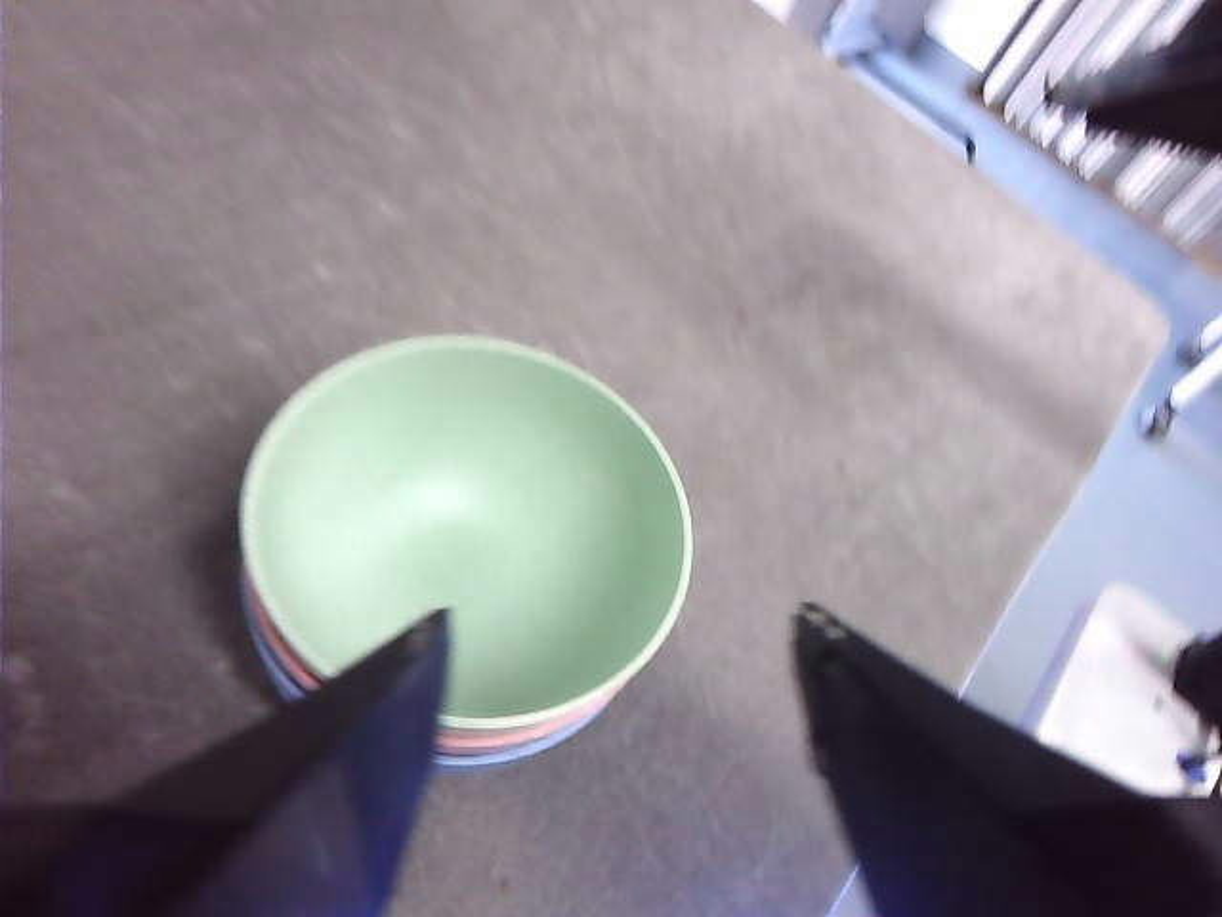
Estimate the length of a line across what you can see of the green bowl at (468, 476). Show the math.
Actual size ~ 15.2 cm
Edges: (259, 443), (676, 613)
Apparent size = sqrt((676 - 259)**2 + (613 - 443)**2) = 450 px
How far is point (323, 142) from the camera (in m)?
0.57
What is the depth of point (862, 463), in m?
0.55
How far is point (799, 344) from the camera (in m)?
0.61
